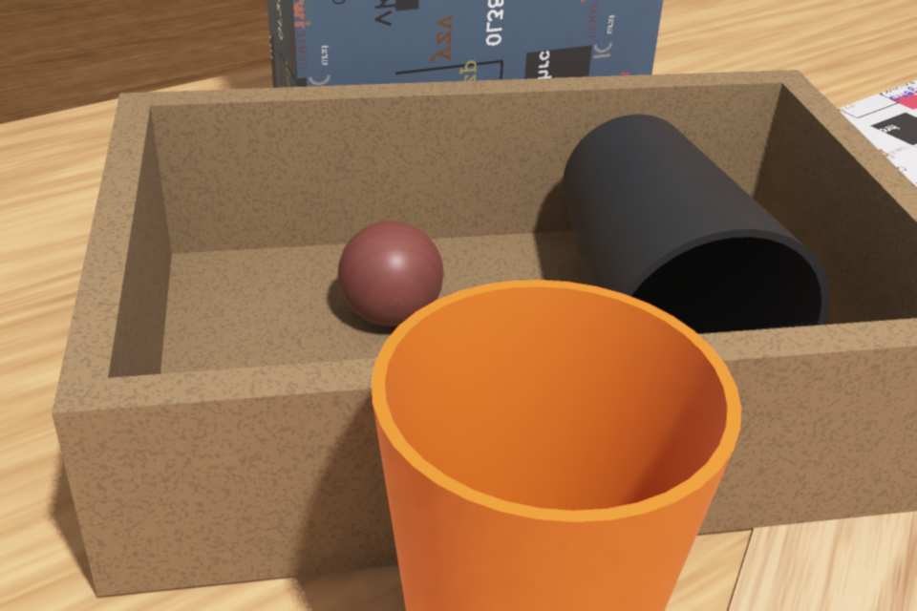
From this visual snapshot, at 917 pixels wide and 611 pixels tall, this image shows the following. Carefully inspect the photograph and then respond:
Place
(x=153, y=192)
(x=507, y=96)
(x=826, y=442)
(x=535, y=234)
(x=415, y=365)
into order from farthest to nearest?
(x=535, y=234) > (x=507, y=96) > (x=153, y=192) > (x=826, y=442) > (x=415, y=365)

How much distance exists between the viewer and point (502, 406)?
0.291 m

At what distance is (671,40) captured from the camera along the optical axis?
0.714m

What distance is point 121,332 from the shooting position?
1.065ft

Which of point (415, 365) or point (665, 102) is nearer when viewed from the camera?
point (415, 365)

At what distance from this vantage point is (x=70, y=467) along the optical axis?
0.969ft

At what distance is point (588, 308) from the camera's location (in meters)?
0.275

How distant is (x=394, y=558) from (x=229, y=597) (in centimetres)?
5.2

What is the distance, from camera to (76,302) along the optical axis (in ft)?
1.062

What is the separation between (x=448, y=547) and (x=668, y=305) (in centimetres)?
23.7

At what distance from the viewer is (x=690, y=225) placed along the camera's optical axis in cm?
36.0

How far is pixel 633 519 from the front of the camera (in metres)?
0.212

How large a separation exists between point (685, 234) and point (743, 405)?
6.4cm

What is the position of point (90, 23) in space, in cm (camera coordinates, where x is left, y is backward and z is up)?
(106.8, -309.2, 81.9)

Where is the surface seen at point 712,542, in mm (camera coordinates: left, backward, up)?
(-85, -356, -79)

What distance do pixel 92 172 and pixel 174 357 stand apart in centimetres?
17.1

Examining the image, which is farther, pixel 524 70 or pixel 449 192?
pixel 524 70
